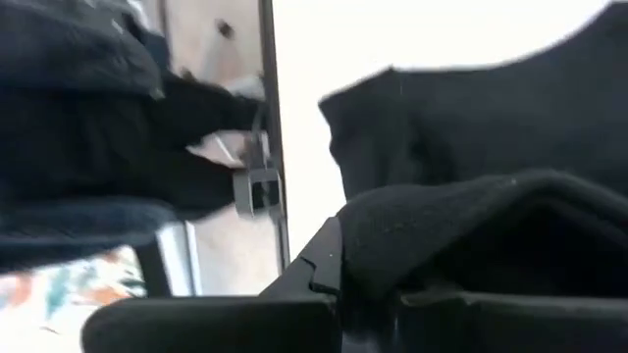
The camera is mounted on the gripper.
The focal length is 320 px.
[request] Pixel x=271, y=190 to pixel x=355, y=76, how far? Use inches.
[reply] 6
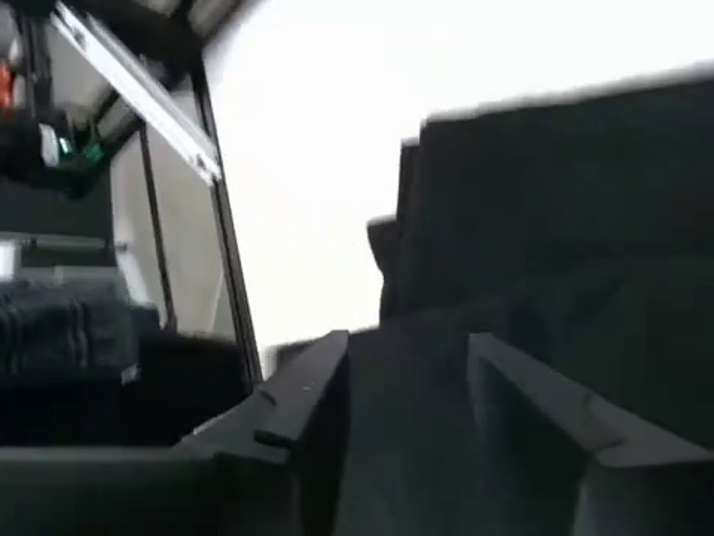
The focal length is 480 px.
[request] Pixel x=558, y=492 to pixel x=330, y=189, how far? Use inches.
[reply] 10
